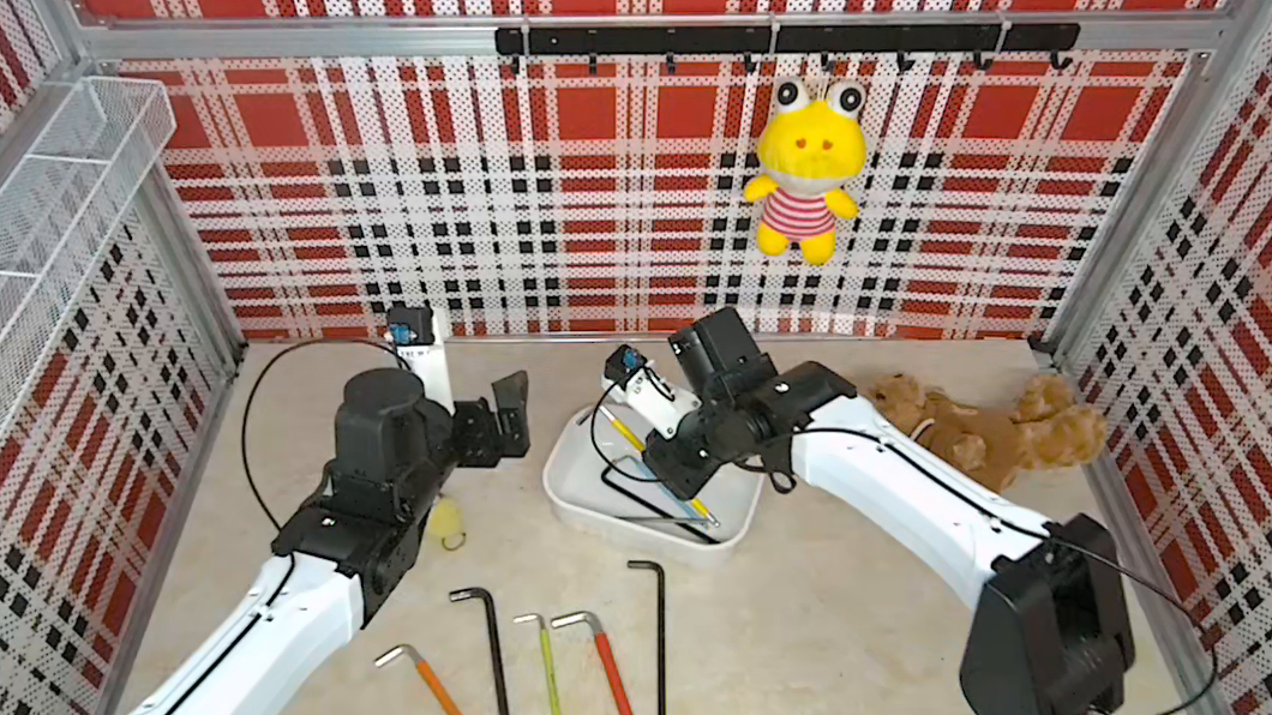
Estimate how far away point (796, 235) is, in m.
1.036
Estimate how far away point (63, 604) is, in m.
0.910
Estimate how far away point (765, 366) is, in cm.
73.0
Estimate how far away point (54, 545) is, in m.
0.904
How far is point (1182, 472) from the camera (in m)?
1.033
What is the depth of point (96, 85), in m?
0.910
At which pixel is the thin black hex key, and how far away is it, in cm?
(660, 710), 90.4 cm
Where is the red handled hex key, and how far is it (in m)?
(621, 695), 0.910 m
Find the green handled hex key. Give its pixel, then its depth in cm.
(520, 618), 97.0 cm
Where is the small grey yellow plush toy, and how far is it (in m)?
(449, 523), 1.025 m
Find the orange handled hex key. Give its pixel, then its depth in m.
(442, 696), 0.917 m
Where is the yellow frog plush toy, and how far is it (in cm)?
(813, 142), 93.1 cm
